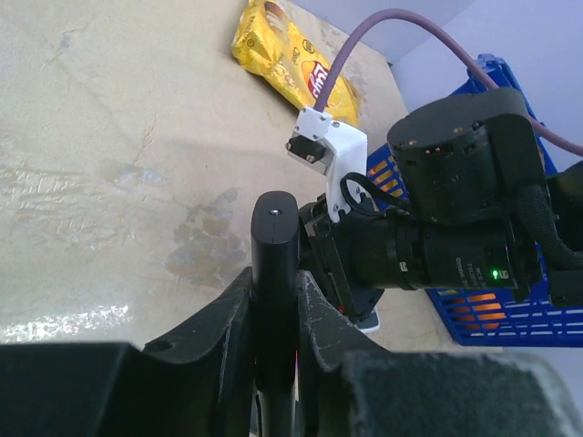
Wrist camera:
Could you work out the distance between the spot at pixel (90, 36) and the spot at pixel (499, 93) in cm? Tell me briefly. The distance is about 33.5 centimeters.
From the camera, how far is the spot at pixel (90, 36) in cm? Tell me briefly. Looks like 31.5 centimeters.
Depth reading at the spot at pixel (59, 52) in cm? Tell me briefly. It's about 28.9 centimeters away.
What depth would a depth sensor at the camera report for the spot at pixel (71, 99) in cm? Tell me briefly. Depth: 28.2 centimeters.
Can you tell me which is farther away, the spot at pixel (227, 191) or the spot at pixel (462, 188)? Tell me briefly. The spot at pixel (227, 191) is the more distant one.
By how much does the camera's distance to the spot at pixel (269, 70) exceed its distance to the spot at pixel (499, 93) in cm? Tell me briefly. The spot at pixel (269, 70) is 26.2 centimeters farther back.
